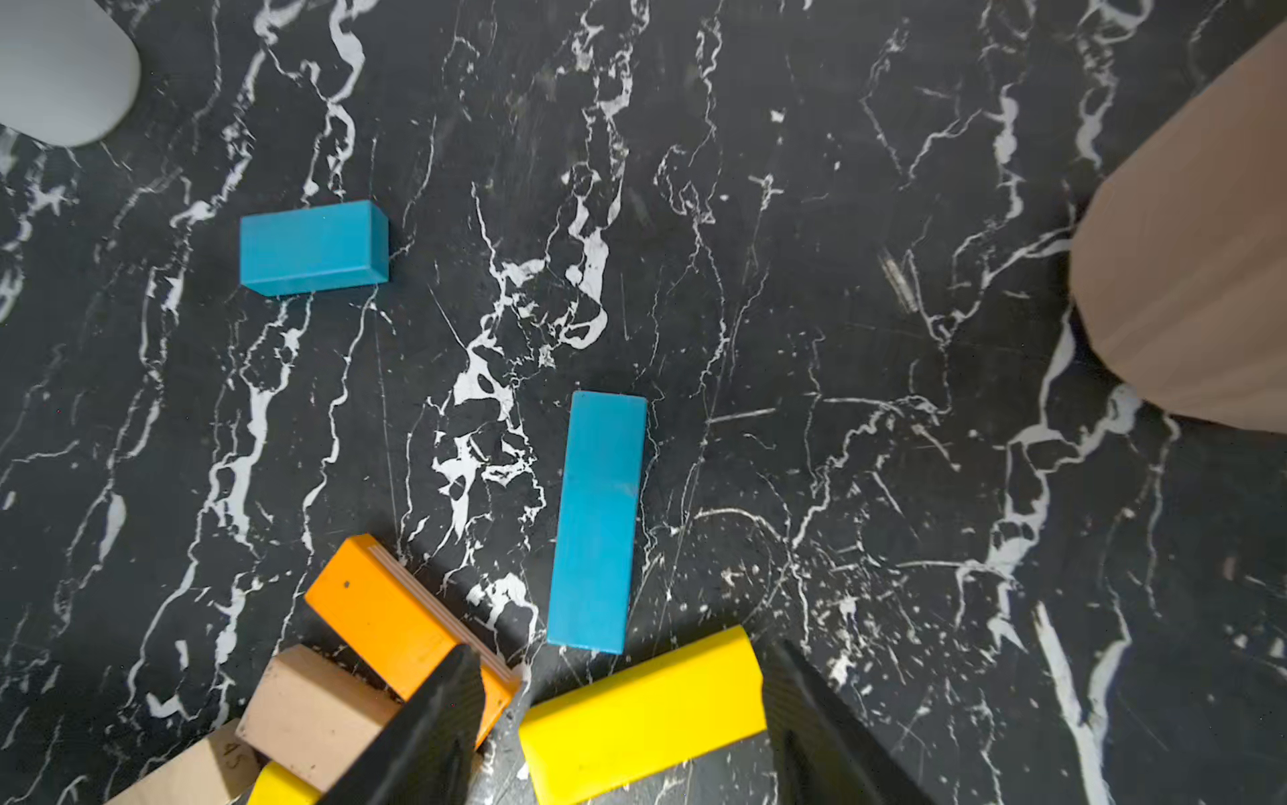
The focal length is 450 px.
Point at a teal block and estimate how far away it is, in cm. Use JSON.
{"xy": [319, 247], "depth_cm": 19.1}
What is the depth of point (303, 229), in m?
0.193
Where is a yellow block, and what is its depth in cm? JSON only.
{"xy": [681, 706], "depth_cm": 16.4}
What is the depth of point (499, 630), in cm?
18.5
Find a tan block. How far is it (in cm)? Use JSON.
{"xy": [315, 716], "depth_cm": 17.1}
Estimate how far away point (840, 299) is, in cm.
19.0
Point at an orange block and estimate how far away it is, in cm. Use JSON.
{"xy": [373, 602], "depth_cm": 17.5}
